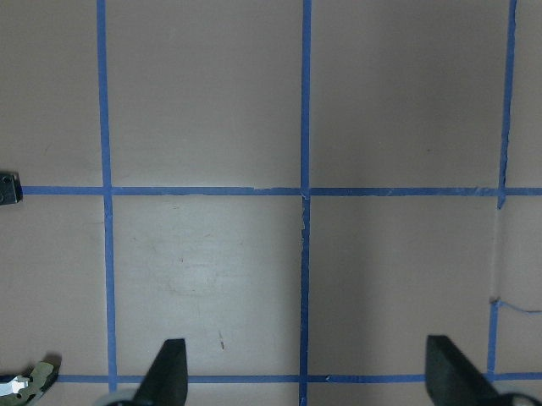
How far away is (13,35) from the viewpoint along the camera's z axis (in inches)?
17.99

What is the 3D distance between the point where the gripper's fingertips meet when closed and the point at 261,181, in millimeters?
331

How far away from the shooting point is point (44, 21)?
1.496ft

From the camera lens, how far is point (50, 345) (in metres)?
0.491

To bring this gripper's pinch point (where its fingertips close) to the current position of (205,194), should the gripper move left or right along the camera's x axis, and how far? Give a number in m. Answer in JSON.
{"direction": "left", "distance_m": 0.095}

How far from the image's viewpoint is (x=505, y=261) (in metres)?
0.493

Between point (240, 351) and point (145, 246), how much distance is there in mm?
178

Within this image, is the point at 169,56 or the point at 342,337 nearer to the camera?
the point at 169,56

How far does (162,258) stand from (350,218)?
23.7cm

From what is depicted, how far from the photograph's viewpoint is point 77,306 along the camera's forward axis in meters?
0.488

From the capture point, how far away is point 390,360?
0.502 metres

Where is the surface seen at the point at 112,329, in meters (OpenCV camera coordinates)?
(-0.202, 0.157, 0.492)

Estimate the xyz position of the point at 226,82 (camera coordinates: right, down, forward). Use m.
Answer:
(-0.055, -0.145, 0.467)

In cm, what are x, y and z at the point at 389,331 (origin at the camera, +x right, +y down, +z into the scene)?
(14.7, 16.2, 49.8)

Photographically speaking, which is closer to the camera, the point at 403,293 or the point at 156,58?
the point at 156,58

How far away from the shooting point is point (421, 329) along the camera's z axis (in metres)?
0.499

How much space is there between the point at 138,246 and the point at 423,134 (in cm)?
37.4

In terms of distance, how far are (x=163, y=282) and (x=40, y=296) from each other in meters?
0.154

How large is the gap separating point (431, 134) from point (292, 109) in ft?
0.562

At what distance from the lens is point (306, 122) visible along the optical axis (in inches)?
18.62

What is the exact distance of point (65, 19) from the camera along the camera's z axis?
456 mm

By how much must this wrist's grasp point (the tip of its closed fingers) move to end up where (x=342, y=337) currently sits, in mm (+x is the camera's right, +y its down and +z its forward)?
(75, 111, 338)

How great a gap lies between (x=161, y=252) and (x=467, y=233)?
38.0 cm

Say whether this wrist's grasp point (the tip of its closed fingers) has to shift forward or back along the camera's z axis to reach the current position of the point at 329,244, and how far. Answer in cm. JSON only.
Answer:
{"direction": "forward", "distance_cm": 32.7}
